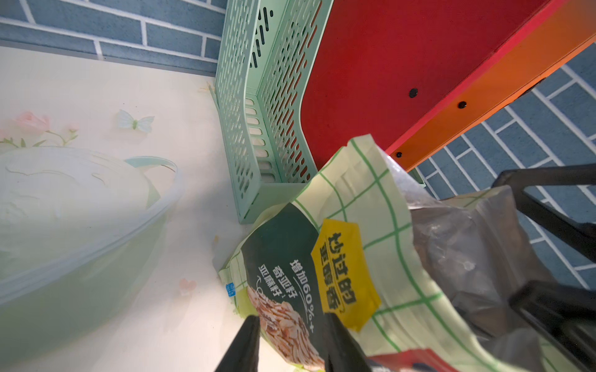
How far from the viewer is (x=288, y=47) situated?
0.314m

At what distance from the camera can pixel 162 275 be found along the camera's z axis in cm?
22.3

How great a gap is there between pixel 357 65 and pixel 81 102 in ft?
1.177

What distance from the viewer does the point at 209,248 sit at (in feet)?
0.841

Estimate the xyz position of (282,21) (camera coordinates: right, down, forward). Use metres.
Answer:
(-0.014, -0.259, 0.324)

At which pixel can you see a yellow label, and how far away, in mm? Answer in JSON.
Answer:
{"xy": [345, 267], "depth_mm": 100}

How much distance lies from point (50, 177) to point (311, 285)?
0.294 m

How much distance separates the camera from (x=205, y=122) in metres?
0.345

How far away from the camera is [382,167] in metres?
0.090

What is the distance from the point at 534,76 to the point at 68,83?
556 mm

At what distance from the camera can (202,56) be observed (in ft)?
1.311

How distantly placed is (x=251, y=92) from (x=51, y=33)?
28.3 centimetres

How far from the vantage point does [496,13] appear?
161mm

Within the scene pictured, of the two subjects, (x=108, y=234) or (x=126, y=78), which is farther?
(x=126, y=78)

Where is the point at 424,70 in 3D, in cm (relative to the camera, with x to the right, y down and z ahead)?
(13.0, -11.8, 20.3)

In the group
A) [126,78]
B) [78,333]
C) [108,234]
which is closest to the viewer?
[78,333]

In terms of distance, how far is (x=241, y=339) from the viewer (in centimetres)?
7.4

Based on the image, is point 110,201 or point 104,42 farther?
point 104,42
